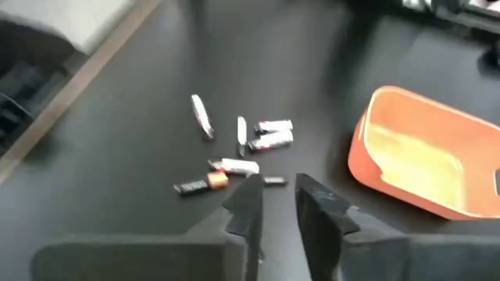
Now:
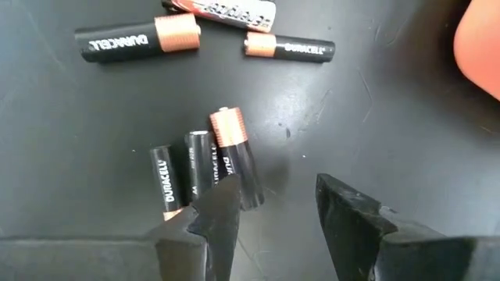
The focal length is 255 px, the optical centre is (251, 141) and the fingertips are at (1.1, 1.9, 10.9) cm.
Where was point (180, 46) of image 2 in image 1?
[219, 185]
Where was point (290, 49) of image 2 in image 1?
[268, 181]
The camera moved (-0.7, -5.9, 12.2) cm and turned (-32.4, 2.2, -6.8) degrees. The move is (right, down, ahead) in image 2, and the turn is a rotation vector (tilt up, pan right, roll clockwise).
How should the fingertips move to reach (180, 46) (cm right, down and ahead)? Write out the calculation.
Same point in image 1: (219, 185)
Lens distortion: small
With the camera's turn undone = (219, 185) rotated by (32.4, -2.2, 6.8) degrees = (210, 30)
Shift in x = 210 − 180 = 30 px
Pixels from centre = 210 − 251 = -41 px
Depth = (focal length × move right − pixels from centre × move ahead) / shift = (255 × (-0.7) − (-41) × 12.2) / 30 = (-178.5 − (-500.2)) / 30 = 321.7 / 30 = 10.7 cm
Right of the camera = (x − centre x) × depth / focal length = (180 − 251) × 10.7 / 255 = -3.0 cm
Down from the camera = (y − centre y) × depth / focal length = (46 − 141) × 10.7 / 255 = -4.0 cm
Offset = (right, down, depth) − fingertips = (-3.0, -4.0, 10.7) − (1.1, 1.9, 10.9) = (-4.1, -5.9, -0.2) cm
If I closed now, would that point be between the fingertips? no
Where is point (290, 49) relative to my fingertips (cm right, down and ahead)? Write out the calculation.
Same point in image 1: (268, 181)
Lens distortion: small
With the camera's turn undone = (268, 181) rotated by (32.4, -2.2, 6.8) degrees = (263, 32)
Shift in x = 263 − 290 = -27 px
Pixels from centre = 263 − 251 = 12 px
Depth = (focal length × move right − pixels from centre × move ahead) / shift = (255 × (-0.7) − 12 × 12.2) / (-27) = (-178.5 − 146.4) / (-27) = -324.9 / (-27) = 12.0 cm
Right of the camera = (x − centre x) × depth / focal length = (290 − 251) × 12.0 / 255 = 1.8 cm
Down from the camera = (y − centre y) × depth / focal length = (49 − 141) × 12.0 / 255 = -4.3 cm
Offset = (right, down, depth) − fingertips = (1.8, -4.3, 12.0) − (1.1, 1.9, 10.9) = (0.7, -6.2, 1.1) cm
If I closed now, would that point be between the fingertips? no
